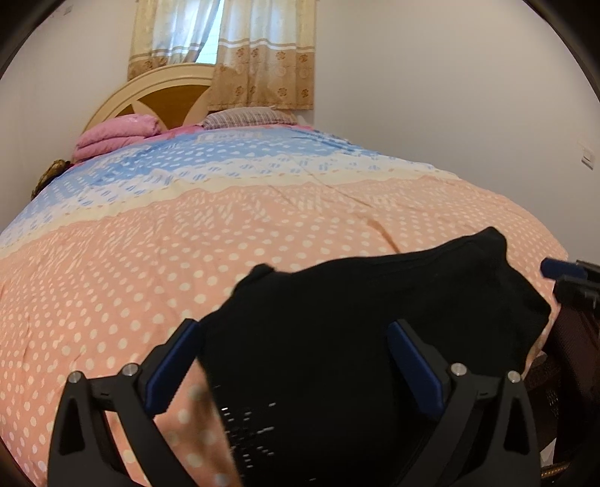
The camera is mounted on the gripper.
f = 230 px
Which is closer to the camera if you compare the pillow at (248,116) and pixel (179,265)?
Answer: pixel (179,265)
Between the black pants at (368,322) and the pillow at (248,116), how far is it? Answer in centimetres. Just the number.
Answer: 156.2
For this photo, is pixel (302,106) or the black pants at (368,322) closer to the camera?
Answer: black pants at (368,322)
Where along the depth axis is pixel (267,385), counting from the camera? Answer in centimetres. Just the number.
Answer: 9.7
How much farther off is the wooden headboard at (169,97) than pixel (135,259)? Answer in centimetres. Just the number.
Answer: 95.3
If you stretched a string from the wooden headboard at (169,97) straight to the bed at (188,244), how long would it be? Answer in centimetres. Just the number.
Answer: 165.0
